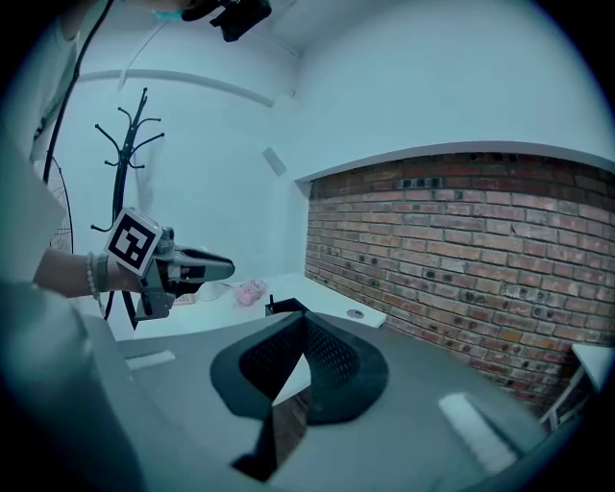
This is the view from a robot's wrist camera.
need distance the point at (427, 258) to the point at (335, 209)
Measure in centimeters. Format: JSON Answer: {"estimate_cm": 59.3}
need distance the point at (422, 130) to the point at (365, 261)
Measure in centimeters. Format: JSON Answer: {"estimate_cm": 67.3}
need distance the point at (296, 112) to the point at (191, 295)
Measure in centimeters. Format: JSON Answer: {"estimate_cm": 144.7}
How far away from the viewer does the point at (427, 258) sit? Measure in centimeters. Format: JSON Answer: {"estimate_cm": 52.9}
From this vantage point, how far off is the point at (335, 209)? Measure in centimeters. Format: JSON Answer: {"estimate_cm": 92.5}
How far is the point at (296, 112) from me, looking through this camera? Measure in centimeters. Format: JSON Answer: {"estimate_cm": 98.7}
